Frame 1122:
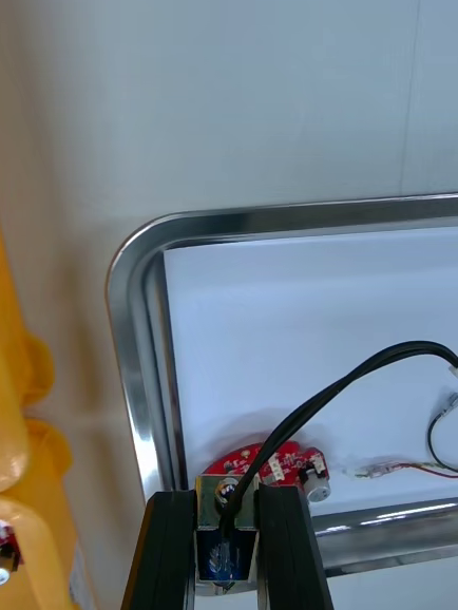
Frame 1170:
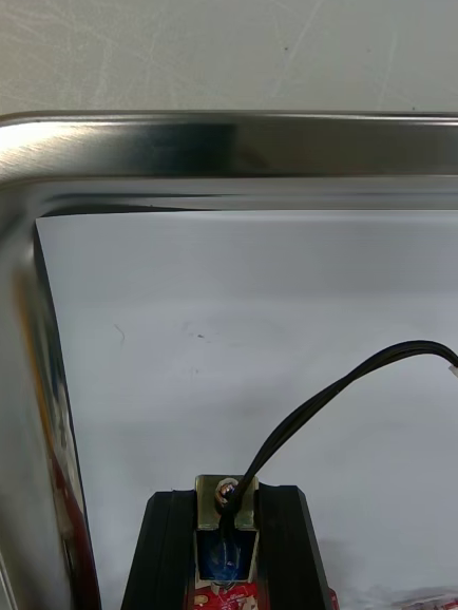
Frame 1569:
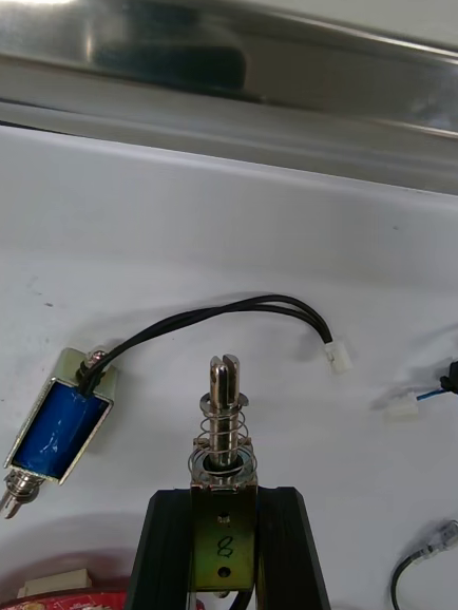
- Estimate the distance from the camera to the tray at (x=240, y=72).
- ~5.7 cm
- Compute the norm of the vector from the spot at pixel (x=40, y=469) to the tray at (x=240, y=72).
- ~9.6 cm
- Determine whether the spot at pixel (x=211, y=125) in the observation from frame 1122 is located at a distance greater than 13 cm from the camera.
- Yes
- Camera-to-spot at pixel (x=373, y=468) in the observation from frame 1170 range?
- ~14.8 cm
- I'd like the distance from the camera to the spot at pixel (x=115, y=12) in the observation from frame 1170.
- ~9.5 cm
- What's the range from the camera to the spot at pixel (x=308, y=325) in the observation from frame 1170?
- ~12.5 cm
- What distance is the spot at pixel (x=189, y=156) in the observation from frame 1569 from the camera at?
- ~8.8 cm
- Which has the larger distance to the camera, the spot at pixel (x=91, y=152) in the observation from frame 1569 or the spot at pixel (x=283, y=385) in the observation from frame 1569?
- The spot at pixel (x=283, y=385) in the observation from frame 1569
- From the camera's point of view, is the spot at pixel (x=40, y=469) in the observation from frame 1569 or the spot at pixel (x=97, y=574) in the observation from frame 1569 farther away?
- The spot at pixel (x=97, y=574) in the observation from frame 1569
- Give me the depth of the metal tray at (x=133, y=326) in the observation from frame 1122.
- ~19.9 cm
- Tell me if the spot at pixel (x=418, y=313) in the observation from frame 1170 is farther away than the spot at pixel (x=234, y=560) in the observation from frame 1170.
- Yes
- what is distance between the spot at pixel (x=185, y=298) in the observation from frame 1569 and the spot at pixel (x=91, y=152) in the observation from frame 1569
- ~3.9 cm
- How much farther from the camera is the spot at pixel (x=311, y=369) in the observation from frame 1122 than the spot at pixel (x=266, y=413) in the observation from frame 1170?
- 12.0 cm
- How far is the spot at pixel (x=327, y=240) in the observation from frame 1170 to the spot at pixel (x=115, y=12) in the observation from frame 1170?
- ~7.6 cm
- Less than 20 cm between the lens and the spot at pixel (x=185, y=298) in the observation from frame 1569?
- Yes
